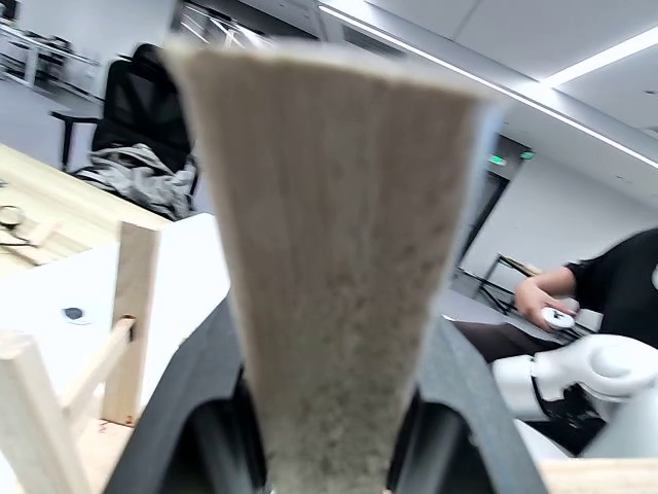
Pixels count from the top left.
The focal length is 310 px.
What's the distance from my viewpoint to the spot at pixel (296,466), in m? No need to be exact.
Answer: Looks like 0.06 meters.
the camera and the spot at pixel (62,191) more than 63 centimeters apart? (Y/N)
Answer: Y
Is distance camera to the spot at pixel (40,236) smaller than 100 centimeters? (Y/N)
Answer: Y
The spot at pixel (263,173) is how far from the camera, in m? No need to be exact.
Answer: It's roughly 0.04 meters from the lens.
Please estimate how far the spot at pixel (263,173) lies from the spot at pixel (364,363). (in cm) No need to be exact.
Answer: 4 centimeters
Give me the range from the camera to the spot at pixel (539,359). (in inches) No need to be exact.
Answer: Its depth is about 15 inches.
